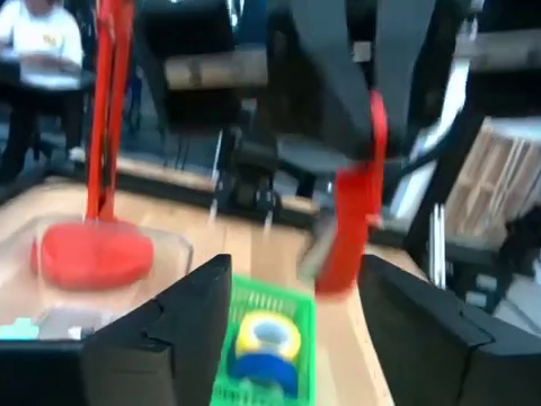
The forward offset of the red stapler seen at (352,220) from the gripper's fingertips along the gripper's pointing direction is 0.008 m.
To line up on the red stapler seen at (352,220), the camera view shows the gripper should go up.
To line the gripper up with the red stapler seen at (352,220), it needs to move 0.018 m to the right.
